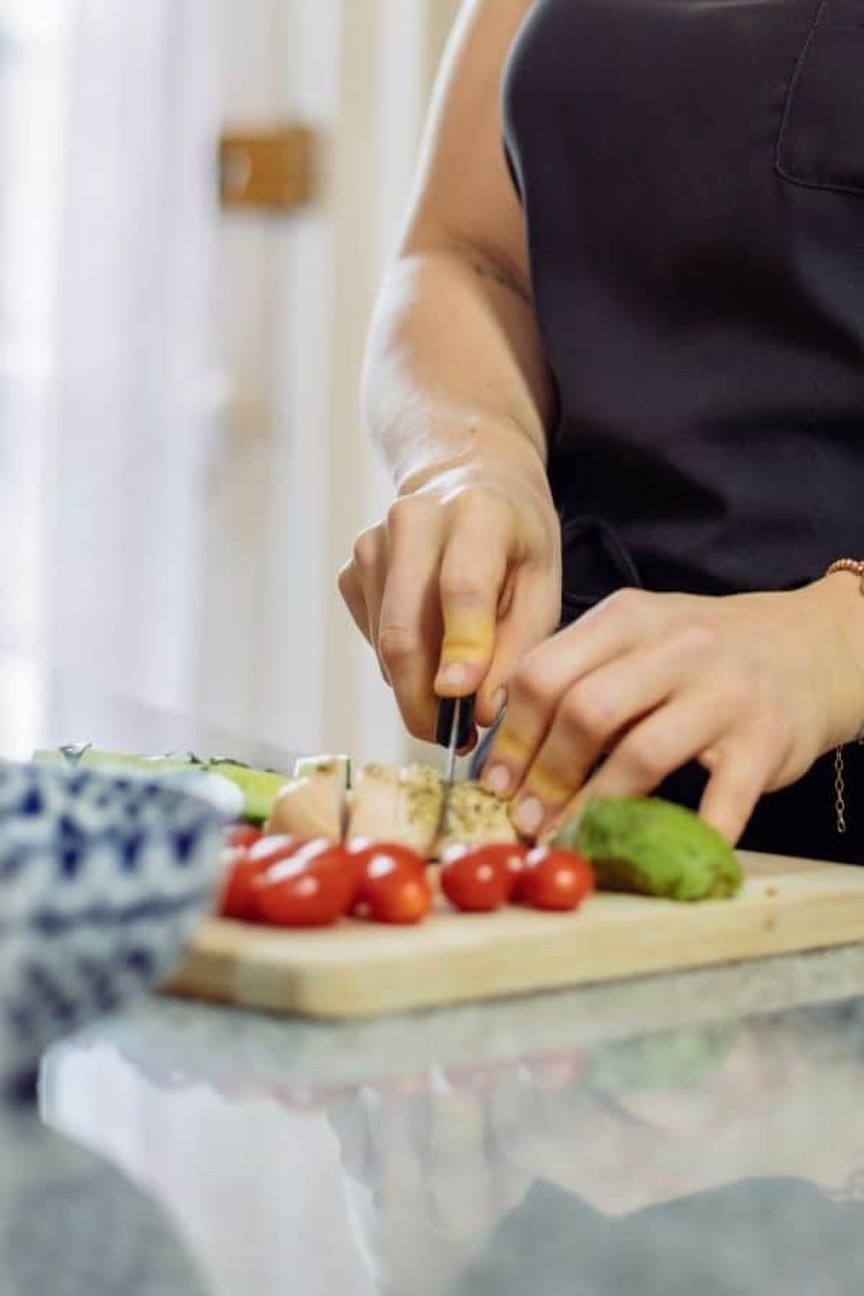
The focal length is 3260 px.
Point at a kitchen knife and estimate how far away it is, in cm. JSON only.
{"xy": [454, 729], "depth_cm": 140.9}
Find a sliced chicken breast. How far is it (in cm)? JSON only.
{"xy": [396, 805], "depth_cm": 130.0}
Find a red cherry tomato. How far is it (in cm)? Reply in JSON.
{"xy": [307, 887], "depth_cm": 112.9}
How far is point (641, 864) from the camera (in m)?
1.237
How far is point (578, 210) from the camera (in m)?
1.607
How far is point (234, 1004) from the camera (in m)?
1.098
